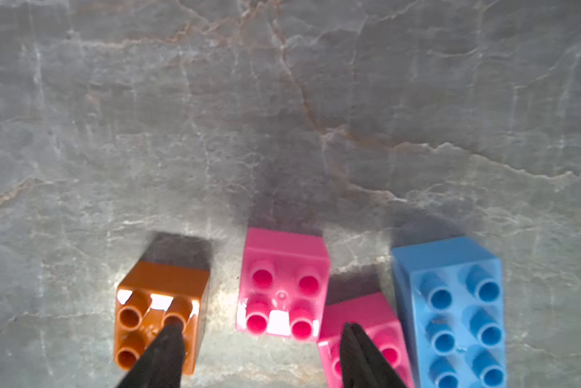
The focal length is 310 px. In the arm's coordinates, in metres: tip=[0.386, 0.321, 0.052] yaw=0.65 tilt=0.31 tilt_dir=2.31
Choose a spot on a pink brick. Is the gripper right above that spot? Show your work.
Pink brick: pixel (286, 253)
Spot straight below the gripper: (262, 314)
Error right in the picture: about 0.008 m
Error up in the picture: about 0.020 m
Picture right, in the arm's axes = (cos(yaw), sin(yaw)) = (cos(0.65), sin(0.65)) = (0.796, 0.605)
Picture up, in the arm's axes = (-sin(yaw), cos(yaw)) = (-0.605, 0.796)
Move = error right * picture right + error up * picture up = 0.008 * (0.796, 0.605) + 0.020 * (-0.605, 0.796) = (-0.006, 0.021) m
New position = tip + move = (0.386, 0.321) + (-0.006, 0.021) = (0.380, 0.342) m
Length of the move = sqrt((-0.006)^2 + 0.021^2) = 0.022 m
Lined up (within 0.02 m)? 0.022 >= 0.02, so no
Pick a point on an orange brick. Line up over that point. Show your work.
Orange brick: pixel (163, 280)
Spot straight below the gripper: (262, 314)
Error right in the picture: about -0.039 m
Error up in the picture: about 0.005 m
Picture right, in the arm's axes = (cos(yaw), sin(yaw)) = (cos(0.65), sin(0.65)) = (0.796, 0.605)
Picture up, in the arm's axes = (-sin(yaw), cos(yaw)) = (-0.605, 0.796)
Move = error right * picture right + error up * picture up = -0.039 * (0.796, 0.605) + 0.005 * (-0.605, 0.796) = (-0.034, -0.020) m
New position = tip + move = (0.386, 0.321) + (-0.034, -0.020) = (0.352, 0.301) m
Length of the move = sqrt((-0.034)^2 + (-0.020)^2) = 0.039 m
Lined up before the move (within 0.02 m)? 0.039 >= 0.02, so no
